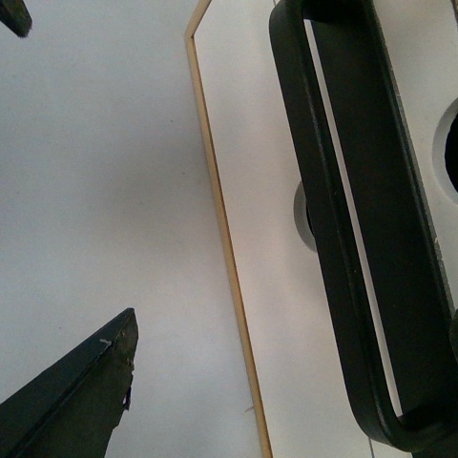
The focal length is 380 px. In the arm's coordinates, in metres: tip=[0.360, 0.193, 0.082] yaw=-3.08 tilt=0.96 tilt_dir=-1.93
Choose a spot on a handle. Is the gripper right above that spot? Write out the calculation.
Handle: pixel (332, 239)
Spot straight below the gripper: (130, 340)
Offset right in the picture ≈ 0.022 m
Offset up in the picture ≈ 0.027 m
Picture right, in the arm's axes = (cos(yaw), sin(yaw)) = (cos(-3.08), sin(-3.08)) = (-0.998, -0.062)
Picture up, in the arm's axes = (-sin(yaw), cos(yaw)) = (0.062, -0.998)
Move = offset right × picture right + offset up × picture up = 0.022 × (-0.998, -0.062) + 0.027 × (0.062, -0.998) = (-0.020, -0.028) m
New position = tip + move = (0.360, 0.193) + (-0.020, -0.028) = (0.340, 0.165) m
Distance to move = √((-0.020)² + (-0.028)²) = 0.034 m
Lined up (within 0.02 m)? 0.034 ≥ 0.02, so no
